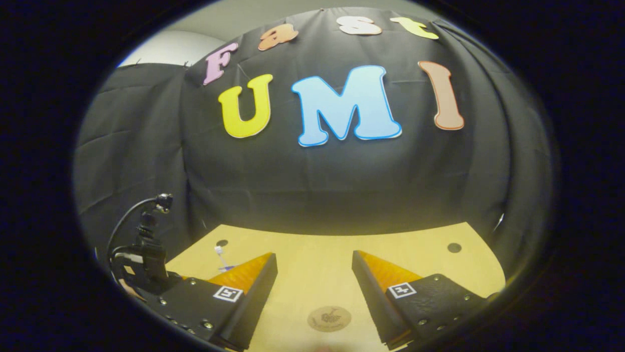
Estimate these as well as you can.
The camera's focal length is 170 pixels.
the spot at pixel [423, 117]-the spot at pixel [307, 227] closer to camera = the spot at pixel [423, 117]
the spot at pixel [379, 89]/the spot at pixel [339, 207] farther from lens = the spot at pixel [339, 207]
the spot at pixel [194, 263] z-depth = 379 millimetres
